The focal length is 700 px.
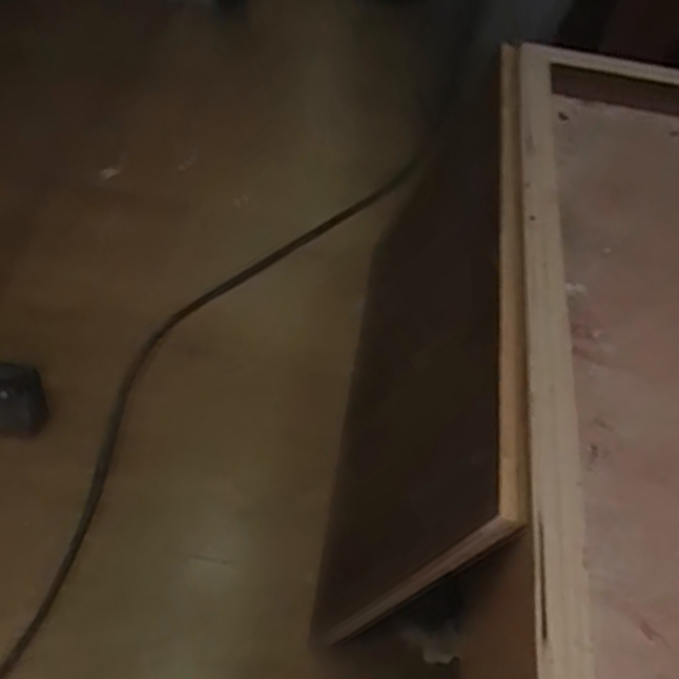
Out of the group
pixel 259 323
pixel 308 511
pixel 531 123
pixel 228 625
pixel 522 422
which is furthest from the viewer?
pixel 259 323

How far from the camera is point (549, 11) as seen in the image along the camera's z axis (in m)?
1.039

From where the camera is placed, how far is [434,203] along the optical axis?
864 millimetres

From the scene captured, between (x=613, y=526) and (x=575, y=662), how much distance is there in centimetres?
12.1

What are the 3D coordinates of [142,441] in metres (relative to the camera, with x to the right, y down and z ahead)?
(-0.241, 0.125, 0.857)

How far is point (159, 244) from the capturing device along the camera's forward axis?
1.168 meters

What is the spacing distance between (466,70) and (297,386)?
0.567 metres

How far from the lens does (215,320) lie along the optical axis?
0.990 metres

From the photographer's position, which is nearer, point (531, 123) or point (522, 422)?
point (522, 422)

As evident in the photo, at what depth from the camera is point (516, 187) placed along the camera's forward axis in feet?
2.162

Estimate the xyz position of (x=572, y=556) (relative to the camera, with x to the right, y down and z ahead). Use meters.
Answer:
(0.147, 0.137, 0.444)

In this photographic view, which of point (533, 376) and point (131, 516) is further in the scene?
point (131, 516)

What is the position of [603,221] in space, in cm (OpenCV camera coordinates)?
(26.9, -12.0, 71.4)

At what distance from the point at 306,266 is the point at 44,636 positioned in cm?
60.5

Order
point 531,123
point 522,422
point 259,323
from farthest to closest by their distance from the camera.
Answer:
point 259,323, point 531,123, point 522,422

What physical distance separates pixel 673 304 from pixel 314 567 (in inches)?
19.21

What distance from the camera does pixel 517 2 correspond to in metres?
1.007

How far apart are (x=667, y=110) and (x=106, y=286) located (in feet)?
2.691

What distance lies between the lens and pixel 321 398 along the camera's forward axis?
3.153 feet

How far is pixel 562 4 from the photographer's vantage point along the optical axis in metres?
1.041

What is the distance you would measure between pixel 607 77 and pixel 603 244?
250 mm

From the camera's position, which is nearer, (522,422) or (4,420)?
(522,422)

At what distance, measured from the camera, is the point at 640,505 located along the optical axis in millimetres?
512
